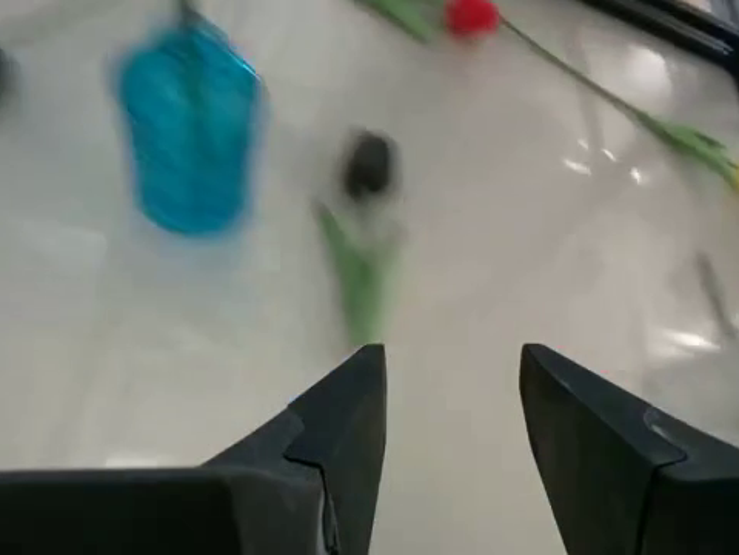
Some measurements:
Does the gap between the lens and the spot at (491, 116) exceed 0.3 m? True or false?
True.

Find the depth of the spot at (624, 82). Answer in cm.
50.3 cm.

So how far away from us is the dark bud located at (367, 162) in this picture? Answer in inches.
12.4 in.

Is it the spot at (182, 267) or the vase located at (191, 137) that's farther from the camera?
The spot at (182, 267).

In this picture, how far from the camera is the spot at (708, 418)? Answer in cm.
34.4 cm.

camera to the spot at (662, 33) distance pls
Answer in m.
0.562 m.

